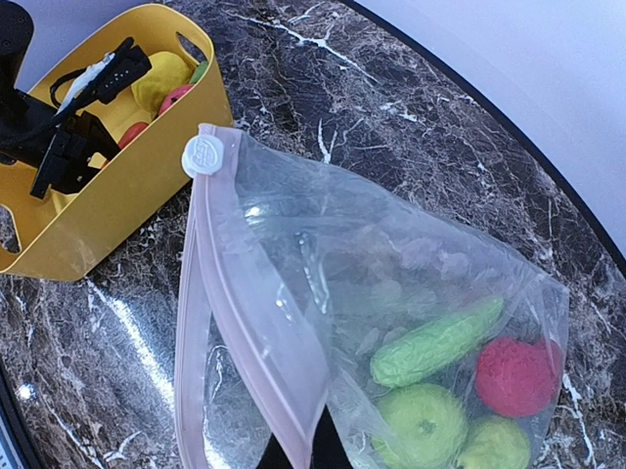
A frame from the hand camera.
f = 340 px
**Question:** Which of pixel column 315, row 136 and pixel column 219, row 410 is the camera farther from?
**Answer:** pixel column 315, row 136

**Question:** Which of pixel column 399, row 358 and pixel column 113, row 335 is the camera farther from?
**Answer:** pixel column 113, row 335

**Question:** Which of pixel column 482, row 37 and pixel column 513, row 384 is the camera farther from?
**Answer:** pixel column 482, row 37

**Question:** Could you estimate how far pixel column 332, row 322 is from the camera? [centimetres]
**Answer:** about 28.1 cm

